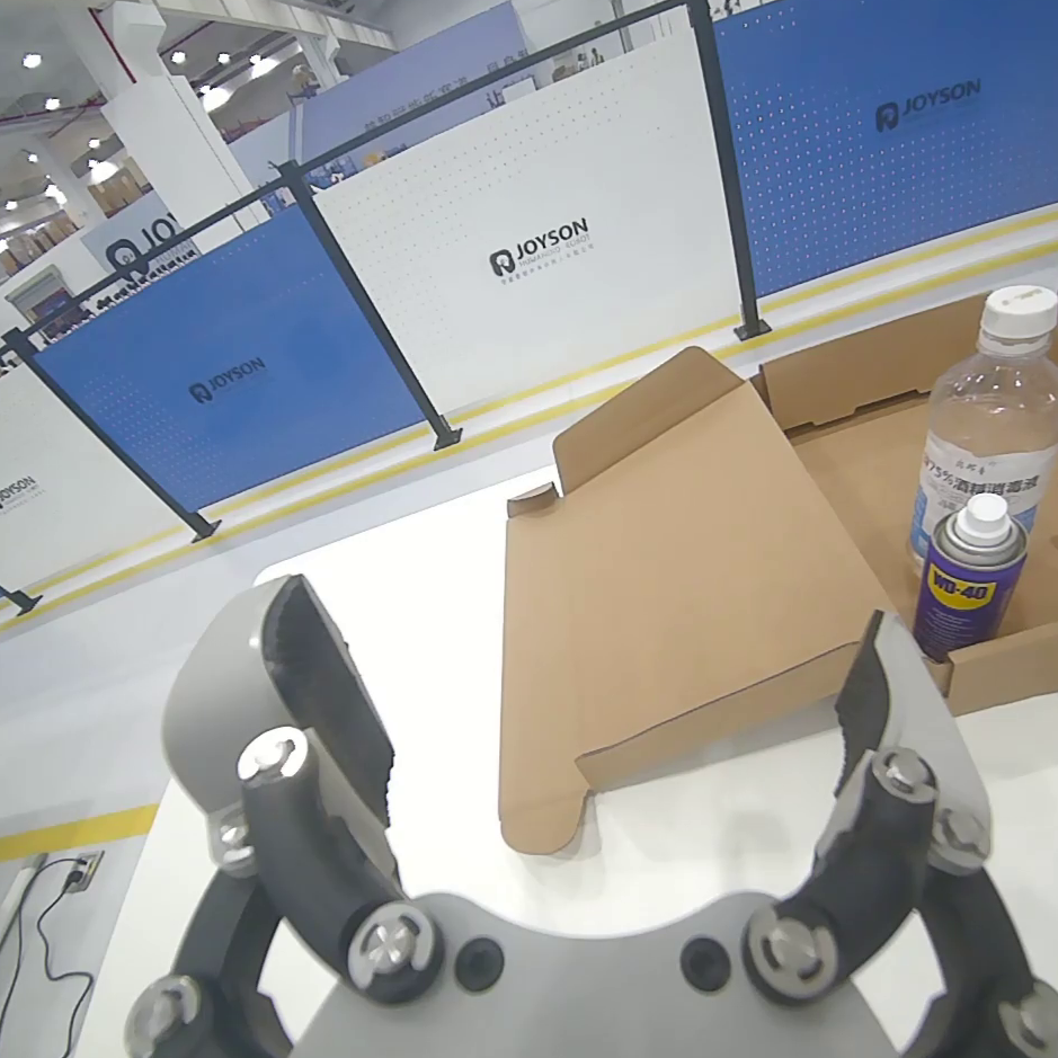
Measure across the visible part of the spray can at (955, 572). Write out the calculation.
Actual size ≈ 4.4 cm
Edge pixels: (924, 562), (1012, 593)
Apparent size = sqrt((1012 - 924)^2 + (593 - 562)^2) = 93 px
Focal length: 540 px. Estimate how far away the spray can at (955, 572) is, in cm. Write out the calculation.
Distance from the camera = focal length * actual size / apparent size = 540 * 4.4 / 93 = 25.5 cm
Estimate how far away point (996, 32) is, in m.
1.635
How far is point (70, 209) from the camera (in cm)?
258.7
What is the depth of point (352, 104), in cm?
233.7
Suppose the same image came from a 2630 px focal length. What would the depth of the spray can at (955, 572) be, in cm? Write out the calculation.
Distance from the camera = focal length * actual size / apparent size = 2630 * 4.4 / 93 = 124.4 cm
